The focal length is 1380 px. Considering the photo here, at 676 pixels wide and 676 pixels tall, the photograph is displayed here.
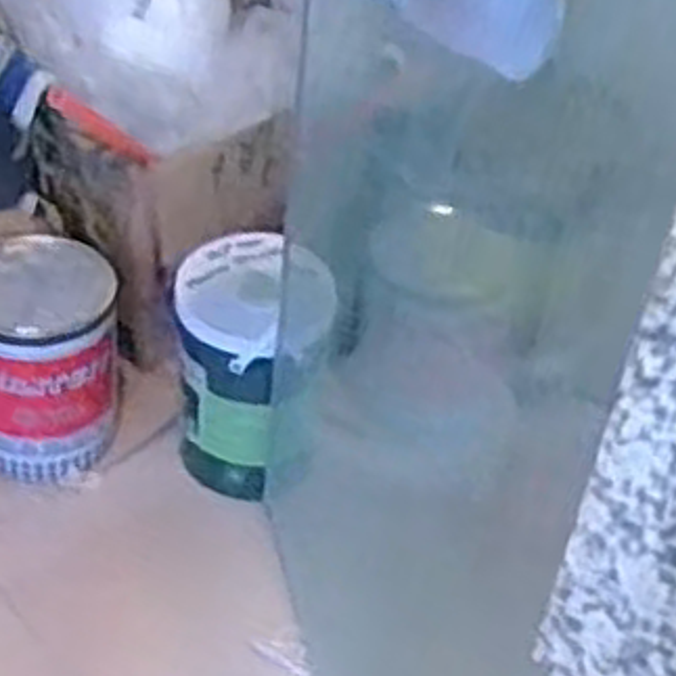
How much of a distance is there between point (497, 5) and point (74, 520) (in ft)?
3.002

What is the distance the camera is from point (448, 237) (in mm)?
1423

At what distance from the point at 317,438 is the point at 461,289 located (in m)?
0.211

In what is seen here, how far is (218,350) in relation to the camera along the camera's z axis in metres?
1.319

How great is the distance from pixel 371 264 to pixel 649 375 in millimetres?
1016

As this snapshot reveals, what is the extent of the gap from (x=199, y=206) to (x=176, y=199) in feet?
0.088

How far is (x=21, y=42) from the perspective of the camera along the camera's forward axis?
142.7 cm

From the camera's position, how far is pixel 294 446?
145.8cm

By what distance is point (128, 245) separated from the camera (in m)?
1.439

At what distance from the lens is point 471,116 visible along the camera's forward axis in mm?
1384

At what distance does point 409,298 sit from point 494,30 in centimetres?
83.1

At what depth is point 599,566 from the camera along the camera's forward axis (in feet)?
1.471

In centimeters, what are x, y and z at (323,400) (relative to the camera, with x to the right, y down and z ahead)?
(-1.6, 6.6, 144.8)

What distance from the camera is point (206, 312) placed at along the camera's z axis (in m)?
1.356

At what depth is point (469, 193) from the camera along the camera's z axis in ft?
4.619

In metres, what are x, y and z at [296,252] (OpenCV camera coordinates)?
(-0.040, -0.078, 1.296)

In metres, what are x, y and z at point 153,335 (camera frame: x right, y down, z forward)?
(-0.200, -0.003, 1.499)

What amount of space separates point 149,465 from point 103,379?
108 millimetres
